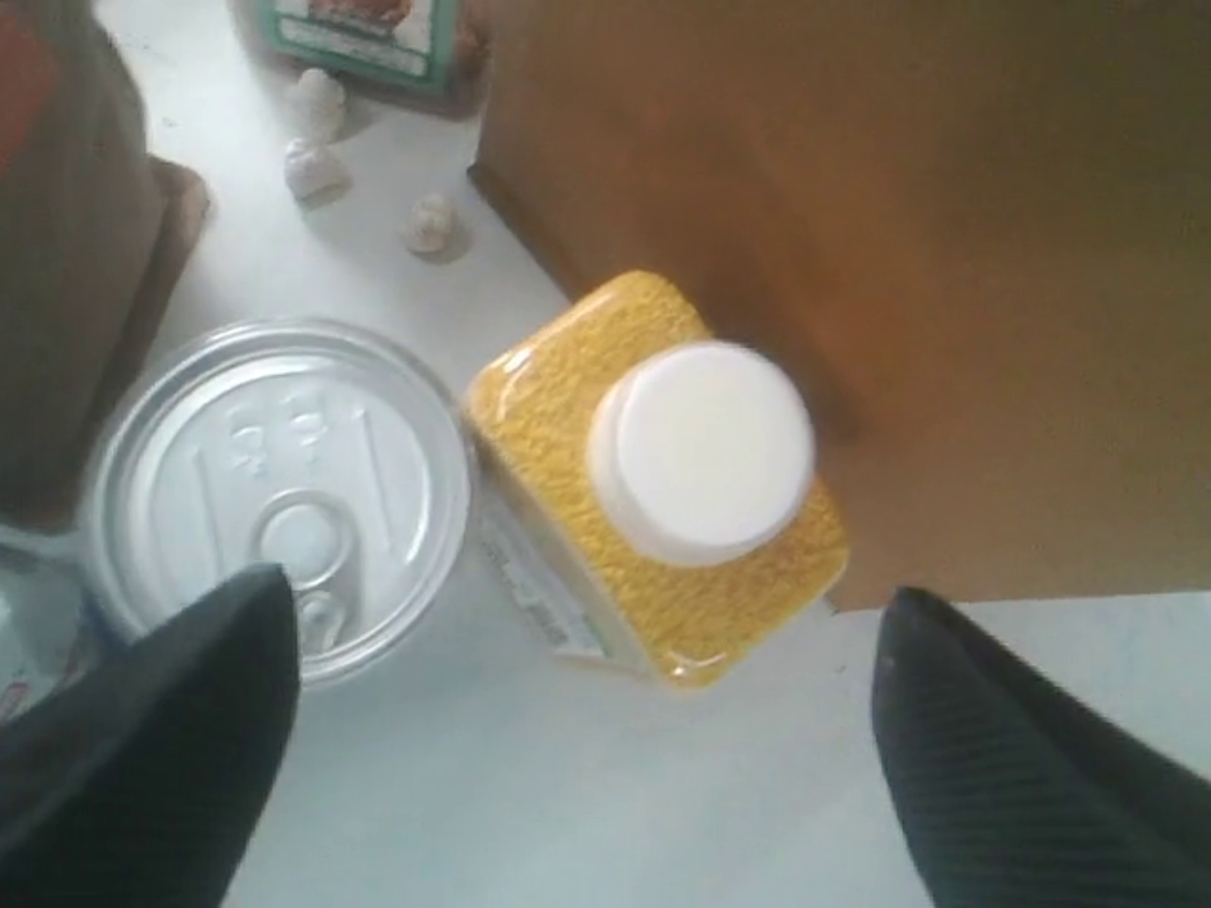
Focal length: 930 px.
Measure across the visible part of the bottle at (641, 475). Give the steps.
Physical size ≈ 8.0 cm
Opposite edges: (533, 338), (767, 635)
Size in the image = sqrt((767 - 533)^2 + (635 - 338)^2) = 378 px
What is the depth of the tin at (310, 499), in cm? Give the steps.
Physical size ≈ 7.4 cm
Opposite edges: (101, 448), (465, 538)
Size in the image = sqrt((465 - 101)^2 + (538 - 448)^2) = 375 px
Distance from the camera = focal length * physical size / size in the image = 930 * 7.4 / 375 = 18.4 cm
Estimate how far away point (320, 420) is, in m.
0.20
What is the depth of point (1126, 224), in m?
0.14
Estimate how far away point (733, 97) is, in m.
0.20
